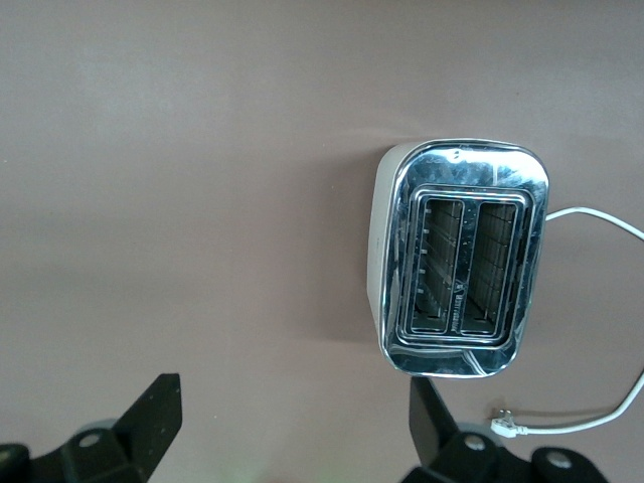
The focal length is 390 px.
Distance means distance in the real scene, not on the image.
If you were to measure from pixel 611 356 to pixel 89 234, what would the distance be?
82.3 cm

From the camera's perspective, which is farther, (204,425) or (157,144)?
(204,425)

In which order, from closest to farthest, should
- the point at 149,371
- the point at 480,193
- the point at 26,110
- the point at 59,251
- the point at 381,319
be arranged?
1. the point at 480,193
2. the point at 381,319
3. the point at 26,110
4. the point at 59,251
5. the point at 149,371

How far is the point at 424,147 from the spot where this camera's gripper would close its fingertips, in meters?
0.272

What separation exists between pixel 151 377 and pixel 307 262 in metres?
0.321

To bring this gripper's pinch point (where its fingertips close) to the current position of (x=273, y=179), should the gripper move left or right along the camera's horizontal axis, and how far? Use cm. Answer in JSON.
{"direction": "left", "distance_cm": 6.2}

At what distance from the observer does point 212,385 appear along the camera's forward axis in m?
0.627

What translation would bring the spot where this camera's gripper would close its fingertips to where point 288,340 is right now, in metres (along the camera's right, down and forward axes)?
(-0.046, 0.092, 0.443)

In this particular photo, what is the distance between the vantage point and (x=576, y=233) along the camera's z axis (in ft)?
1.844

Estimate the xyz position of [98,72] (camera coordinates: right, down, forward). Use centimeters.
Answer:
(-30.4, -22.9, 51.8)

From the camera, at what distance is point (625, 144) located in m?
0.533

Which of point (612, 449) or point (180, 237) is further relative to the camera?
point (612, 449)

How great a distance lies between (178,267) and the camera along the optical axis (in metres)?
0.581

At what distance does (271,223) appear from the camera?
0.564m

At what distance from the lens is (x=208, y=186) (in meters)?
0.552

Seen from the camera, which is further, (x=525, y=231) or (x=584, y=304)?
(x=584, y=304)

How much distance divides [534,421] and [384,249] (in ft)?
1.550

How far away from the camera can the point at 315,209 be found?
558 mm

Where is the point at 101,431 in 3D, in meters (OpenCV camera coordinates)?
(-0.070, 0.059, 0.121)

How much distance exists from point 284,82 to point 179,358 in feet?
1.468

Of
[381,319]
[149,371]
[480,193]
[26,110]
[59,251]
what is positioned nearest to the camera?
[480,193]

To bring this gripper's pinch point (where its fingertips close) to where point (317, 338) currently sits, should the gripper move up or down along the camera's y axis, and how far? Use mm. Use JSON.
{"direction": "down", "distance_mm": 88}

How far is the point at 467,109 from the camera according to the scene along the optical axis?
0.523 meters

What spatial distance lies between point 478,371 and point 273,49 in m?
0.465

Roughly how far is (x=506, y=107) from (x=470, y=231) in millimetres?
247

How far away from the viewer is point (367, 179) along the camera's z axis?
1.794 ft

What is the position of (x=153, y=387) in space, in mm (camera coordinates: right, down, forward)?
(-62, 52, 139)
